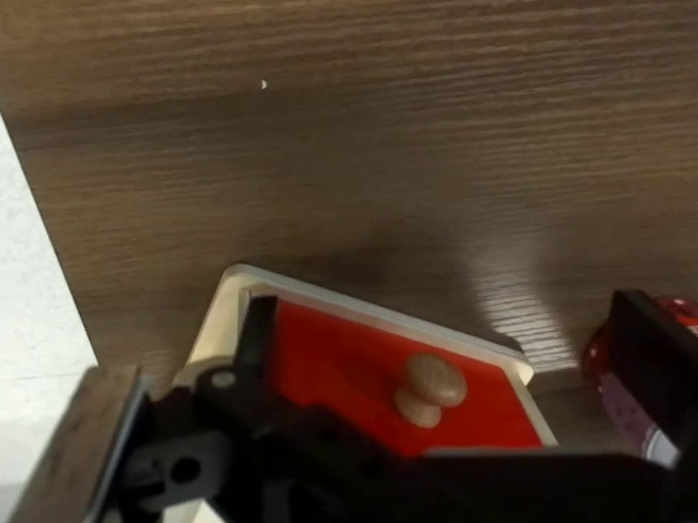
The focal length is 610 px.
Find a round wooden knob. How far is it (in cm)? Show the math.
Position in the image: (433, 378)
Endpoints: (406, 365), (465, 395)
Size in the image = sqrt((465 - 406)^2 + (395 - 365)^2) = 66 px
True size: about 2.2 cm
Distance from the camera = focal length * true size / size in the image = 610 * 2.2 / 66 = 20.3 cm
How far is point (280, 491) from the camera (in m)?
0.095
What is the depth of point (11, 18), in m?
0.199
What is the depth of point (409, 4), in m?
0.204
